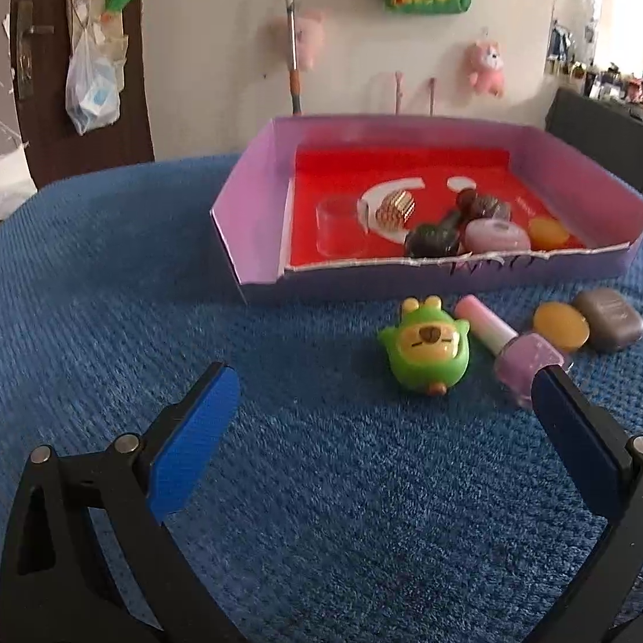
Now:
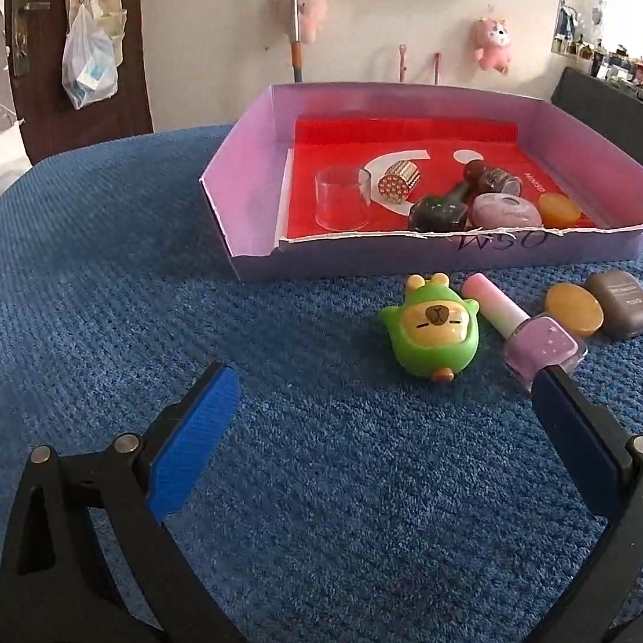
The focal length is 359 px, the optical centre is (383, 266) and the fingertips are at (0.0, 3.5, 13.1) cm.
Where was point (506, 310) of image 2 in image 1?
[495, 329]
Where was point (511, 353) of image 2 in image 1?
[500, 368]
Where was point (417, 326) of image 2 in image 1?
[412, 345]
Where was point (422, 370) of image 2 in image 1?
[418, 385]
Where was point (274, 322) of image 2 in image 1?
[280, 344]
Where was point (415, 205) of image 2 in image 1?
[410, 233]
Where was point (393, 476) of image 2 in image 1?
[392, 482]
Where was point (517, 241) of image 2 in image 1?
[505, 265]
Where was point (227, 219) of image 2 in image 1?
[235, 248]
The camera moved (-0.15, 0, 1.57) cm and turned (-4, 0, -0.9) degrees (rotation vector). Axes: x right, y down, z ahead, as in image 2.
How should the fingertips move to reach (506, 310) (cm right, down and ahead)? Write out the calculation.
In image 1: (495, 329)
Lens distortion: small
Corrected for the turn = (495, 329) rotated by (4, 0, 0.9) degrees = (493, 305)
Parallax in x = 493 - 506 = -13 px
Pixels from centre = 493 - 383 = 110 px
Depth = (focal length * move right - pixels from centre * move ahead) / parallax = (359 * (-0.15) - 110 * 1.57) / (-13) = (-53.85 - 172.7) / (-13) = -226.55 / (-13) = 17.4 cm
Right of the camera ~ 6.3 cm
Down from the camera ~ 2.3 cm
From the fingertips = (right, down, depth) - fingertips = (6.3, 2.3, 17.4) - (0.0, 3.5, 13.1) = (6.3, -1.2, 4.3) cm
Would the fingertips close on that exact spot? no
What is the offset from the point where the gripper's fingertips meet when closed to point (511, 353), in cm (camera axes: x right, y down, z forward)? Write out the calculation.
In image 1: (500, 368)
Lens distortion: small
Corrected for the turn = (500, 368) rotated by (4, 0, 0.9) degrees = (497, 343)
Parallax in x = 497 - 511 = -14 px
Pixels from centre = 497 - 383 = 114 px
Depth = (focal length * move right - pixels from centre * move ahead) / parallax = (359 * (-0.15) - 114 * 1.57) / (-14) = (-53.85 - 178.98) / (-14) = -232.83 / (-14) = 16.6 cm
Right of the camera ~ 6.3 cm
Down from the camera ~ 4.3 cm
From the fingertips = (right, down, depth) - fingertips = (6.3, 4.3, 16.6) - (0.0, 3.5, 13.1) = (6.3, 0.8, 3.5) cm
Would the fingertips close on that exact spot? no
